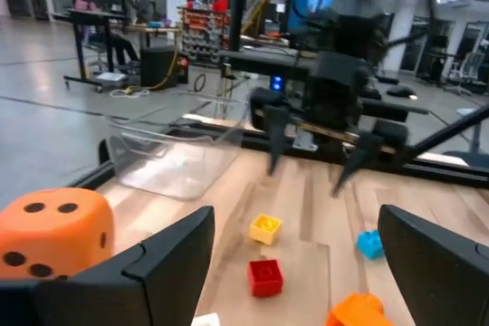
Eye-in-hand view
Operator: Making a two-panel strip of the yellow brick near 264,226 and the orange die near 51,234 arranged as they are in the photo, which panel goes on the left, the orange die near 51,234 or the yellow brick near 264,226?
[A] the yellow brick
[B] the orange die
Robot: [B] the orange die
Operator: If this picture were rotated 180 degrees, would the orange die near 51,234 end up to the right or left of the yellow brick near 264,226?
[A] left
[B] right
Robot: [B] right
